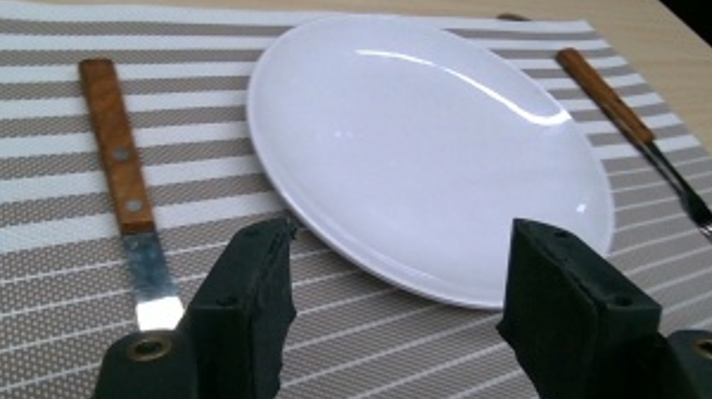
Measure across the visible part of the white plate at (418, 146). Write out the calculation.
True size ≈ 19.4 cm
Edges: (255, 74), (605, 249)
Apparent size = √((605 - 255)² + (249 - 74)²) = 391 px
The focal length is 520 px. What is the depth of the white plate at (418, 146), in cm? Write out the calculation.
Distance from the camera = focal length · true size / apparent size = 520 · 19.4 / 391 = 25.8 cm
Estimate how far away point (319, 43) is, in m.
0.291
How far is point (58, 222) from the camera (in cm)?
19.6
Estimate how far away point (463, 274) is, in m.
0.230
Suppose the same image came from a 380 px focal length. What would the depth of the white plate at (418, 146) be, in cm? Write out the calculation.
Distance from the camera = focal length · true size / apparent size = 380 · 19.4 / 391 = 18.9 cm
